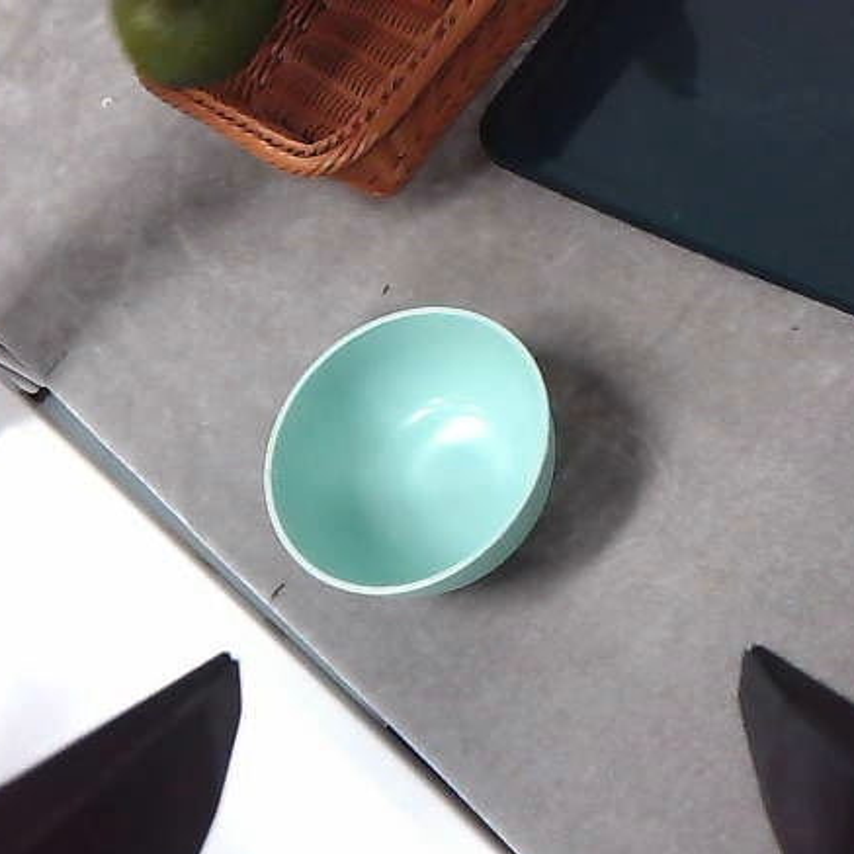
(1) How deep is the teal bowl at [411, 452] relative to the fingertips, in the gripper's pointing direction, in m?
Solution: 0.264 m
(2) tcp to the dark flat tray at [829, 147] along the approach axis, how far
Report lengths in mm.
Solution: 296 mm
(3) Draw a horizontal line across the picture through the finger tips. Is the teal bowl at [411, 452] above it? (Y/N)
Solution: Y
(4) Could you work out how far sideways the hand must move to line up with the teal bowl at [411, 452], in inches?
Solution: 1.4 in left
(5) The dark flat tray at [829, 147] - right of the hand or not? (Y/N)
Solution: Y
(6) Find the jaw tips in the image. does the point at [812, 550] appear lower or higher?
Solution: higher
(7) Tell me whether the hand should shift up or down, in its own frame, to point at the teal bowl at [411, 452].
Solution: down
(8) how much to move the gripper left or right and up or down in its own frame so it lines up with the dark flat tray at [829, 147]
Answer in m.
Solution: 0.144 m right, 0.062 m up
